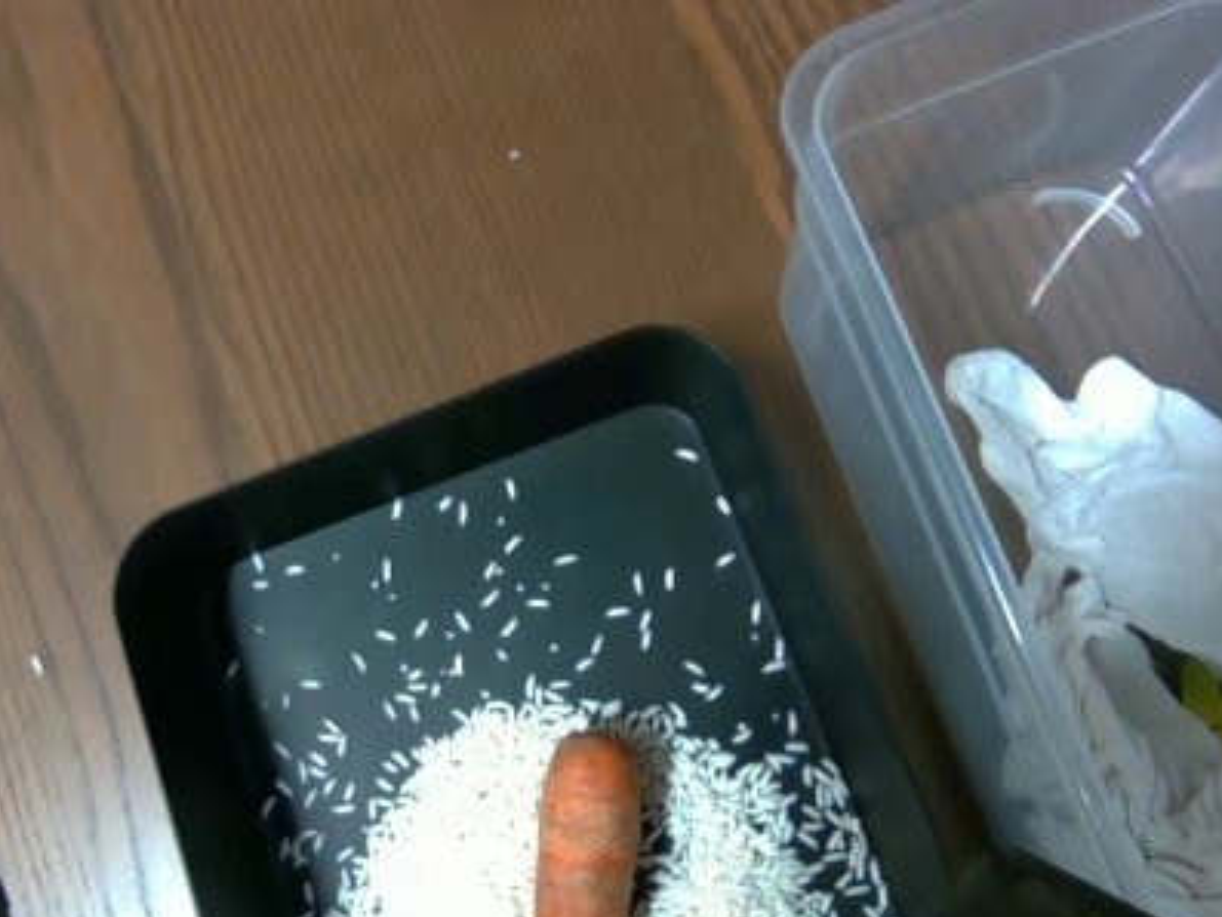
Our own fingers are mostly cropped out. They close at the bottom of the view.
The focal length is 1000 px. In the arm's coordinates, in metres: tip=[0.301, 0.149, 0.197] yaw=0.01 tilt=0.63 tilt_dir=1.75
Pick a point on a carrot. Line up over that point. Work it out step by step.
Carrot: pixel (592, 804)
Where the gripper would land: (550, 789)
Error right in the image ≈ 0.011 m
Error up in the image ≈ -0.004 m
Image right, in the arm's axes = (cos(yaw), sin(yaw)) = (cos(0.01), sin(0.01)) = (1.000, 0.010)
Image up, in the arm's axes = (-sin(yaw), cos(yaw)) = (-0.010, 1.000)
Move = error right × image right + error up × image up = 0.011 × (1.000, 0.010) + (-0.004) × (-0.010, 1.000) = (0.011, -0.004) m
Target = tip + move = (0.301, 0.149) + (0.011, -0.004) = (0.312, 0.145) m
Distance to move = √(0.011² + (-0.004)²) = 0.012 m
Lined up to begin with (within 0.02 m)? 0.012 < 0.02, so yes
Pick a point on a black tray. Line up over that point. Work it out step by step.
Black tray: pixel (570, 429)
Where the gripper would land: (550, 789)
Error right in the image ≈ 0.006 m
Error up in the image ≈ 0.107 m
Image right, in the arm's axes = (cos(yaw), sin(yaw)) = (cos(0.01), sin(0.01)) = (1.000, 0.010)
Image up, in the arm's axes = (-sin(yaw), cos(yaw)) = (-0.010, 1.000)
Move = error right × image right + error up × image up = 0.006 × (1.000, 0.010) + 0.107 × (-0.010, 1.000) = (0.005, 0.107) m
Target = tip + move = (0.301, 0.149) + (0.005, 0.107) = (0.306, 0.256) m
Distance to move = √(0.005² + 0.107²) = 0.107 m
Lined up to begin with (within 0.02 m)? 0.107 ≥ 0.02, so no
